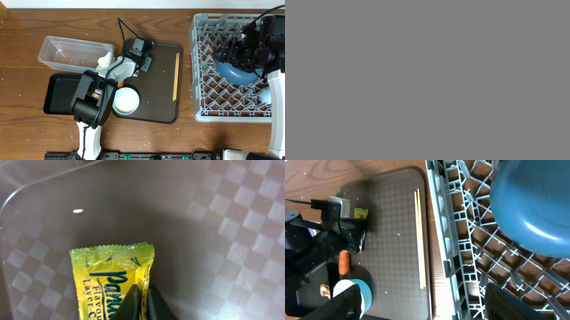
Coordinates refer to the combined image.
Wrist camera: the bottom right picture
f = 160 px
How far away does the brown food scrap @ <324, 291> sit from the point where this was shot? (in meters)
0.507
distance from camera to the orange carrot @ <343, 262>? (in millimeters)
465
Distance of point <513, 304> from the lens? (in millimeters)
74
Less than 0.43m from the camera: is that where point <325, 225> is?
Yes.
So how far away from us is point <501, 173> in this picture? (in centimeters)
23.2
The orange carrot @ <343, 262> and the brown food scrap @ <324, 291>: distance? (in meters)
0.141
